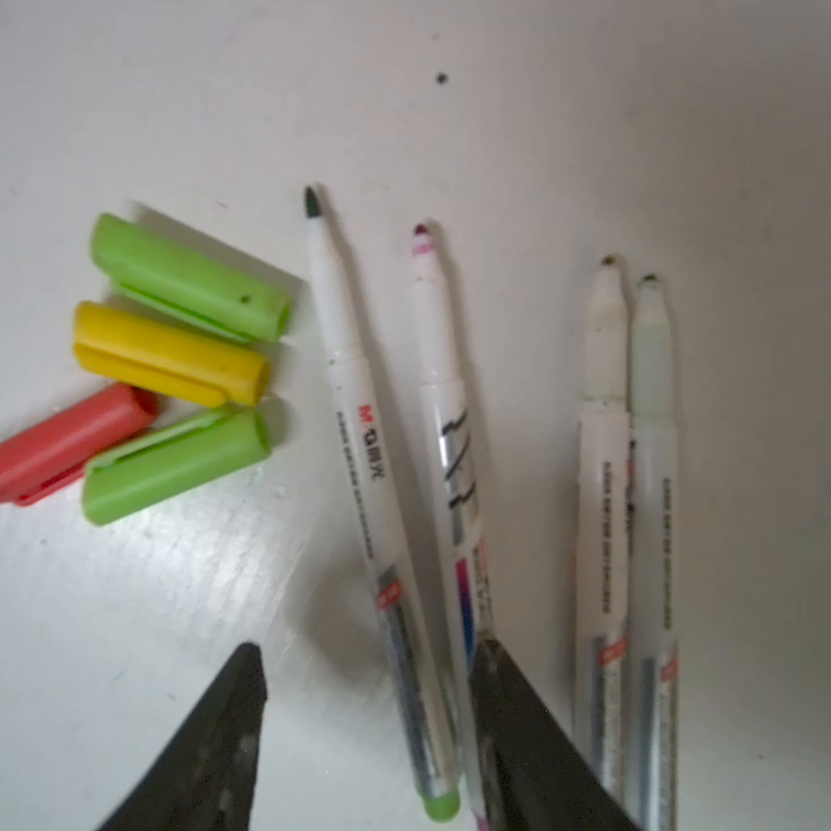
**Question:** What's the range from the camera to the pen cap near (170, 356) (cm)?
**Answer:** Around 9.7 centimeters

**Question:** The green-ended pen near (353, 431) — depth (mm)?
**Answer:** Around 106 millimeters

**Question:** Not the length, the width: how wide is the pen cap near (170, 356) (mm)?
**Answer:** Around 14 millimeters

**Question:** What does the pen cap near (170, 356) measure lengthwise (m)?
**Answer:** Around 0.041 meters

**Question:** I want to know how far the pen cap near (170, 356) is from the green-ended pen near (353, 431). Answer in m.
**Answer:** Around 0.042 meters

